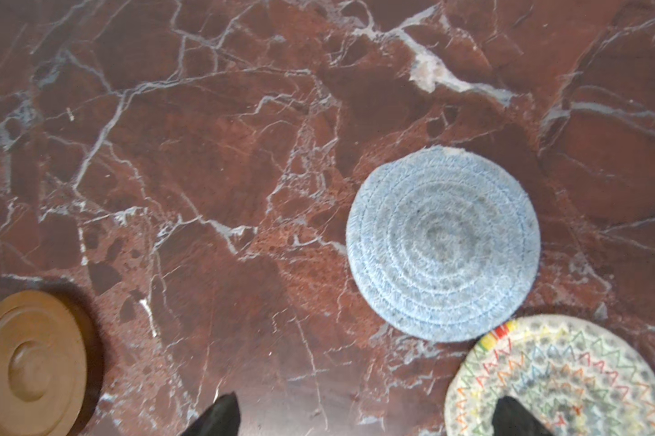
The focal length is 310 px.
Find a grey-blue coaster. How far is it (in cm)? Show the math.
Position in the image: (444, 227)
Endpoints: (409, 155), (479, 335)
Size in pixels = √((479 - 409)² + (335 - 155)²) = 193 px
Real size ≈ 10.5 cm
Depth = focal length · real size / size in pixels = 310 · 10.5 / 193 = 16.9 cm
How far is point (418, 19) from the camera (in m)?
0.197
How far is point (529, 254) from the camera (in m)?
0.168
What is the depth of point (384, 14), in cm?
20.2
